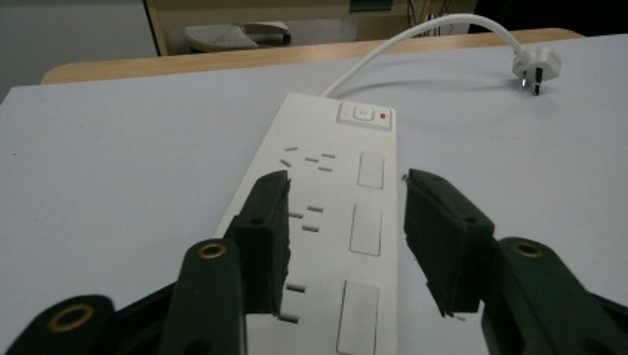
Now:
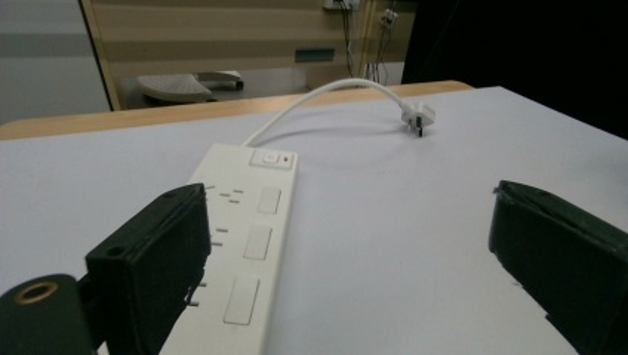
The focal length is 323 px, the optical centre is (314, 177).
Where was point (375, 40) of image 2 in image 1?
out of view
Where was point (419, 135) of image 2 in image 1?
[535, 92]
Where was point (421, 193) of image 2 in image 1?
[555, 168]
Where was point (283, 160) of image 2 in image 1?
[380, 117]
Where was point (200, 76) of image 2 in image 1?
[247, 28]
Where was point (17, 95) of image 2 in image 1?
[72, 45]
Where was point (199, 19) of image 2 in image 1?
out of view
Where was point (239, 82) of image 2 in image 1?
[286, 35]
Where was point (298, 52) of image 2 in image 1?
[353, 1]
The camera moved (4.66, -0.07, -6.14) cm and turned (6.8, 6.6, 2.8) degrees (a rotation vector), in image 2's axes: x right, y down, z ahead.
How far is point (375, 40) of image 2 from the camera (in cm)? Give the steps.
In image 1: out of view, so can't triangulate
Depth by eye ≈ 162.0 cm
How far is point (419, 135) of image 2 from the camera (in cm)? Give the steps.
In image 1: (535, 92)
Lens distortion: small
Without the rotation = (535, 92) rotated by (-6.8, -6.6, -2.8) degrees = (477, 127)
Parallax in x = 477 − 419 = 58 px
Pixels from centre = 477 − 314 = 163 px
Depth = (focal length × move right − pixels from centre × move ahead) / parallax = (323 × 4.66 − 163 × (-6.14)) / 58 = (1505.18 − (-1000.82)) / 58 = 2506 / 58 = 43.2 cm
